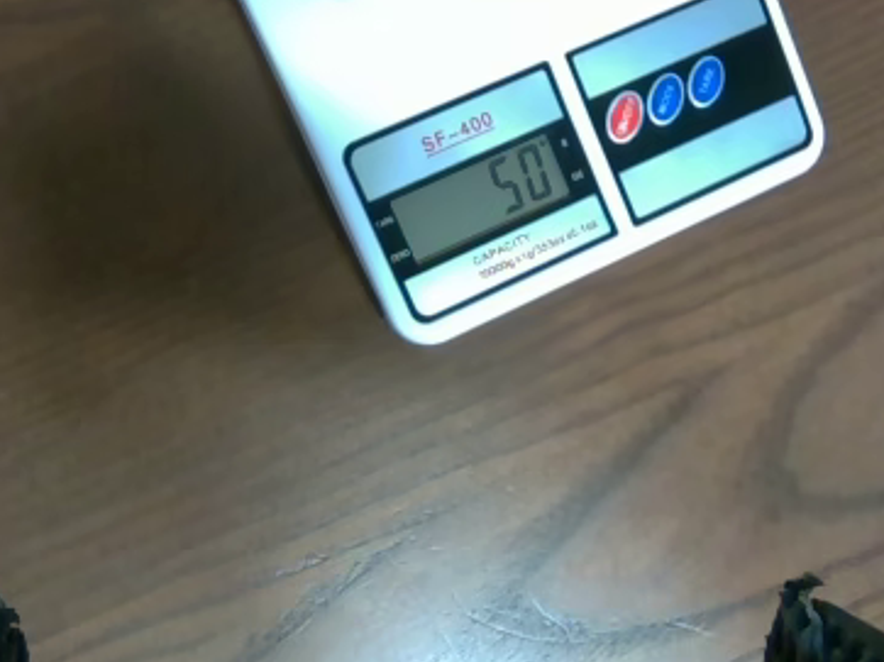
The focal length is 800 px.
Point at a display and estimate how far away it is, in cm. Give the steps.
Pixel: (504, 189)
Endpoints: (404, 232), (558, 163)
Size in pixels = √((558 − 404)² + (232 − 163)²) = 169 px
Real size ≈ 5.0 cm
Depth = focal length × real size ÷ size in pixels = 800 × 5.0 ÷ 169 = 23.7 cm
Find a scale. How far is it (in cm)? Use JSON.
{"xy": [543, 74], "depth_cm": 23.2}
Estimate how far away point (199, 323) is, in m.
0.237
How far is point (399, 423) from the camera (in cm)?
24.2
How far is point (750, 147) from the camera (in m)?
0.244
